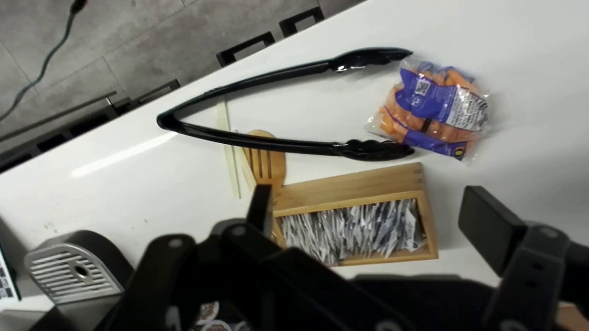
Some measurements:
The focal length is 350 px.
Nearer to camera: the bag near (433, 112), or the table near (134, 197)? The bag.
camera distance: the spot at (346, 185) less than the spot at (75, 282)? Yes.
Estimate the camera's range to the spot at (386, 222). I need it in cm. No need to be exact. 37 cm.
